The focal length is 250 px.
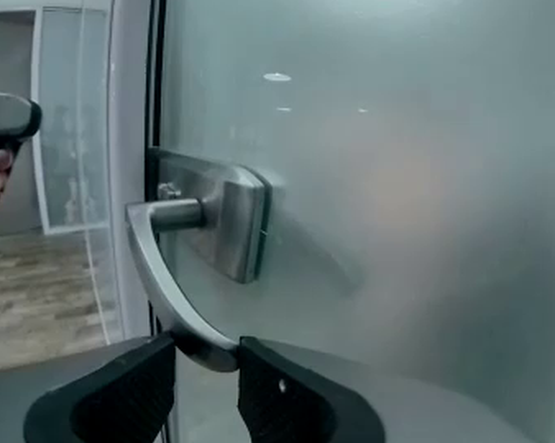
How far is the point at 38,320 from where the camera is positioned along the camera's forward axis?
3.094ft

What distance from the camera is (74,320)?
105.1 cm

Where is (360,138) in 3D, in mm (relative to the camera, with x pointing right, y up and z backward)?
(36, 34, -105)

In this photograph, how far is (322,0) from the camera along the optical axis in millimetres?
96

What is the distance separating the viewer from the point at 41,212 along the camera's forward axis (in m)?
1.656

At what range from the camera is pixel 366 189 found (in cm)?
10.8

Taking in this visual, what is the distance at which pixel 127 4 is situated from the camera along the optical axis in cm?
16.7

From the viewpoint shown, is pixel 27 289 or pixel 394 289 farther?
pixel 27 289

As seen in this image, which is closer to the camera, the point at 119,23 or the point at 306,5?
the point at 306,5

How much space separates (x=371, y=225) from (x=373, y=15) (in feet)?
0.282

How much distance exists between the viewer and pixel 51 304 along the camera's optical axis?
1.079 metres

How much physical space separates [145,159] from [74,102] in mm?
2356

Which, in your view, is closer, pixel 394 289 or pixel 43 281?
pixel 394 289

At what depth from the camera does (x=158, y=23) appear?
18.9 centimetres

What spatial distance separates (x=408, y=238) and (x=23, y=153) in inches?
104.91

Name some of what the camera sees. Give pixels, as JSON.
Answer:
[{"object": "handle", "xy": [160, 268]}]

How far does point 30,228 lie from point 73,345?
1.596 m

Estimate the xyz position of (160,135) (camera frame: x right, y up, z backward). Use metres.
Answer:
(-0.117, 0.091, -0.228)
